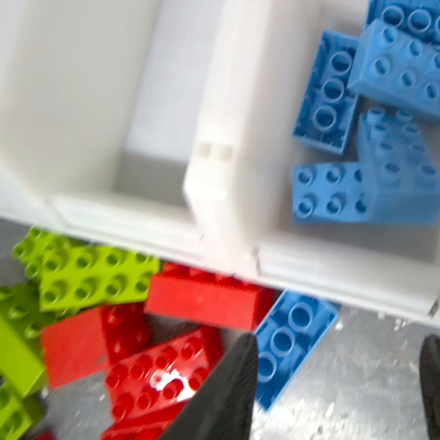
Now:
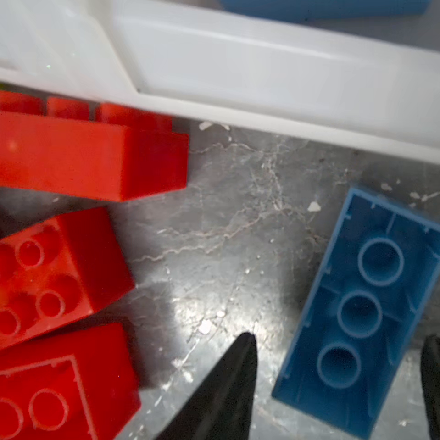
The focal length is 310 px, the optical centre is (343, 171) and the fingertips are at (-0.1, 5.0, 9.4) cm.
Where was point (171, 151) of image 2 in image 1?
[268, 302]
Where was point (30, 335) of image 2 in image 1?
[178, 400]
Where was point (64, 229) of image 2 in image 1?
[203, 339]
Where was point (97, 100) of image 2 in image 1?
[240, 277]
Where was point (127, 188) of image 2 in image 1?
[252, 322]
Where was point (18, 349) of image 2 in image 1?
[169, 409]
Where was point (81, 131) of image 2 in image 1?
[235, 293]
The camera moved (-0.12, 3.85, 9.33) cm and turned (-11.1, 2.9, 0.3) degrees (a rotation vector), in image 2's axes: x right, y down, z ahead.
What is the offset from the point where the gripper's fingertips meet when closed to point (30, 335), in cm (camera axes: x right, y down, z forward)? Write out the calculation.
Same point in image 1: (178, 400)
Lens distortion: small
With the camera's turn undone = (178, 400) rotated by (11.1, -2.9, -0.3) degrees = (178, 323)
Shift in x = 178 − 30 = 148 px
Pixels from centre = 178 − 343 = -165 px
Depth = (focal length × move right − pixels from centre × move ahead) / shift = (310 × (-0.12) − (-165) × 9.33) / 148 = (-37.2 − (-1539.45)) / 148 = 1502.25 / 148 = 10.2 cm
Right of the camera ≈ -10.3 cm
Down from the camera ≈ 5.0 cm
From the fingertips = (right, down, depth) − fingertips = (-10.3, 5.0, 10.2) − (-0.1, 5.0, 9.4) = (-10.2, 0.0, 0.8) cm
Between the fingers? no
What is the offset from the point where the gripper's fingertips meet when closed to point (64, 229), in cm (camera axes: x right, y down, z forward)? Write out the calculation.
Same point in image 1: (203, 339)
Lens distortion: small
With the camera's turn undone = (203, 339) rotated by (11.1, -2.9, -0.3) degrees = (197, 271)
Shift in x = 197 − 64 = 133 px
Pixels from centre = 197 − 343 = -146 px
Depth = (focal length × move right − pixels from centre × move ahead) / shift = (310 × (-0.12) − (-146) × 9.33) / 133 = (-37.2 − (-1362.18)) / 133 = 1324.98 / 133 = 10.0 cm
Right of the camera ≈ -9.1 cm
Down from the camera ≈ 1.7 cm
From the fingertips = (right, down, depth) − fingertips = (-9.1, 1.7, 10.0) − (-0.1, 5.0, 9.4) = (-9.0, -3.3, 0.6) cm
Between the fingers? no
